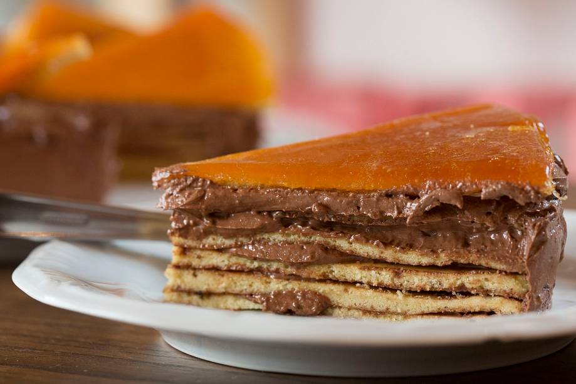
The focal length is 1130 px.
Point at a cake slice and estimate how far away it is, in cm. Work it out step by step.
Location: (375, 220)
Edges: (172, 239), (560, 205)
Apparent span = √((560 - 172)² + (239 - 205)²) = 389 px
Physical span ≈ 10.5 cm
Depth = focal length × physical span / apparent span = 1130 × 10.5 / 389 = 30.5 cm
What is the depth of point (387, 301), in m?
0.31
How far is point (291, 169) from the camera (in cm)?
30.1
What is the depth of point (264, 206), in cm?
30.6
